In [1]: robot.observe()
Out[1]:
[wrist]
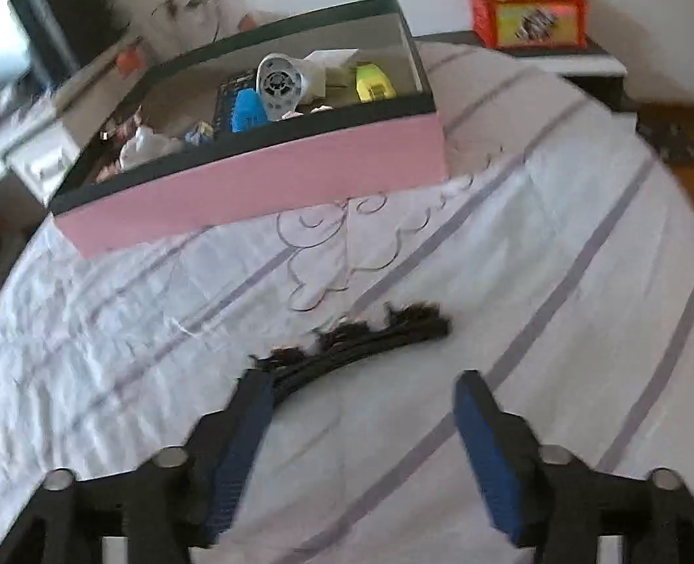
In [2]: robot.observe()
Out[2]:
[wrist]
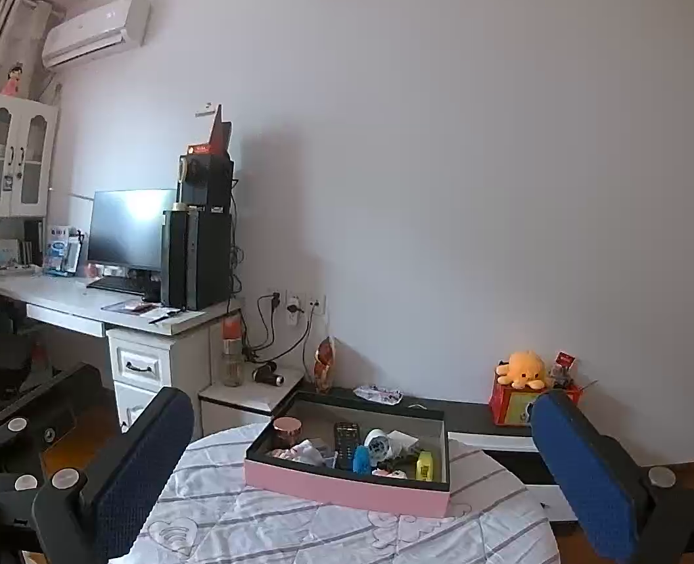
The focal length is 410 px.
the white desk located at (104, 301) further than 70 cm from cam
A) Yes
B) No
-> A) Yes
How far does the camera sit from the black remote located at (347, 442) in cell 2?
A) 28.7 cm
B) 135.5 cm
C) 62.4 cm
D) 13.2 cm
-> C) 62.4 cm
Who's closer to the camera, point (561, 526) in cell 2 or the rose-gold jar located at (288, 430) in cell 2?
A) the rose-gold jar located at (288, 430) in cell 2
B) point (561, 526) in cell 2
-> A) the rose-gold jar located at (288, 430) in cell 2
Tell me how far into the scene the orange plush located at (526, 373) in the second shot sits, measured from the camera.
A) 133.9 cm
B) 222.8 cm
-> A) 133.9 cm
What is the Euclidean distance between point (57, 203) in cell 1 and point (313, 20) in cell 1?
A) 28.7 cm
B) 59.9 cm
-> A) 28.7 cm
